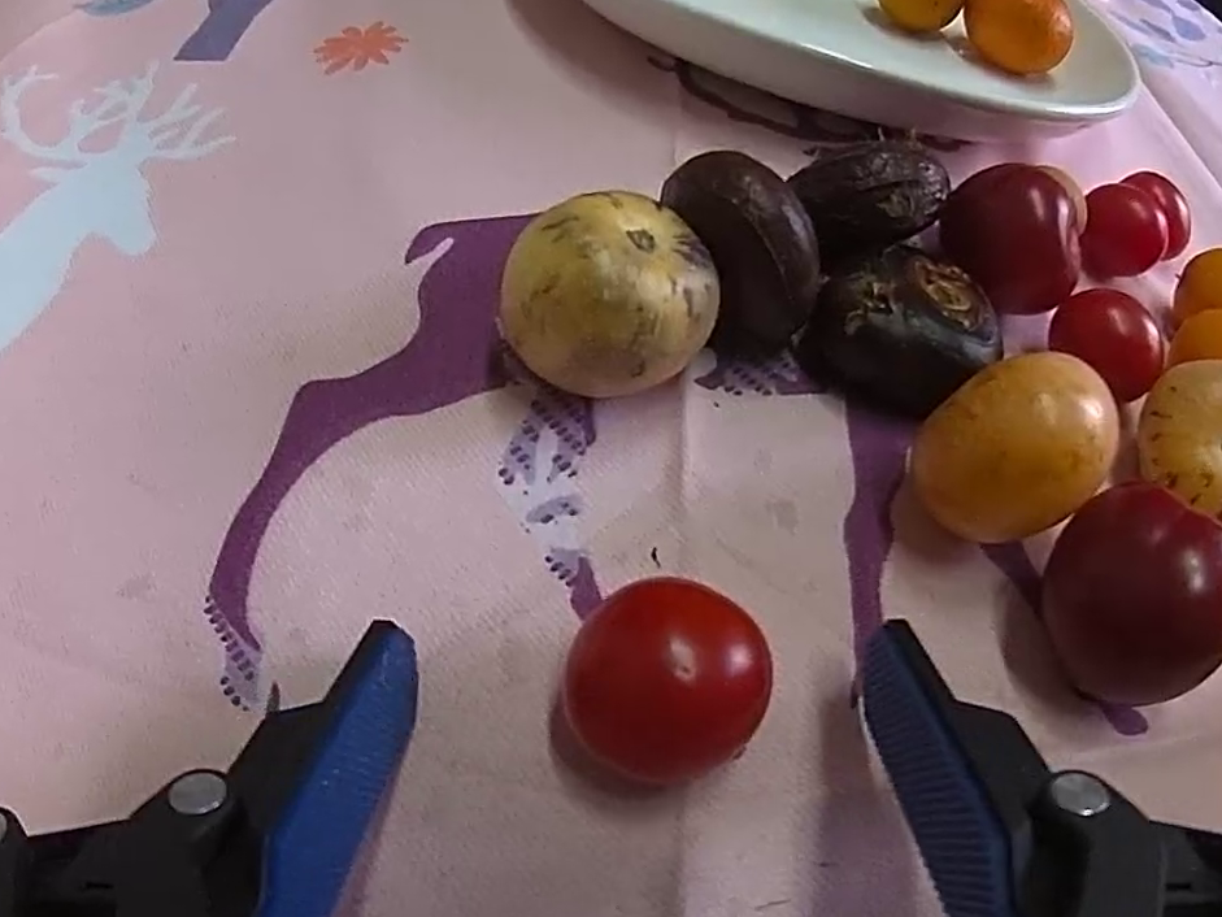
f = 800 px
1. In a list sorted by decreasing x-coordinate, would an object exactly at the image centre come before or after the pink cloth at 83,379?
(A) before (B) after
A
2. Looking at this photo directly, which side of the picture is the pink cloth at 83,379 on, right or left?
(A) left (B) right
A
